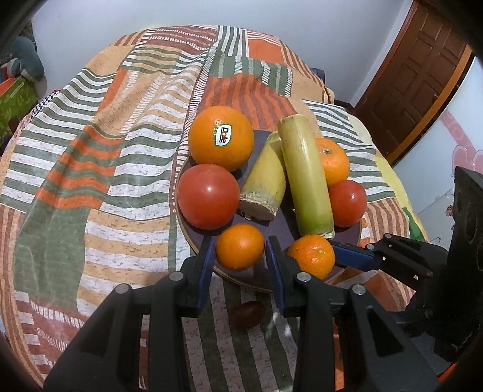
required jaw opening for the tomato-like fruit seen at (207,189): 1.8 inches
the tomato-like fruit seen at (207,189) depth (from camera): 4.8 inches
3D distance between the tomato-like fruit seen at (207,189) and the dark plate seen at (255,276): 2.8 inches
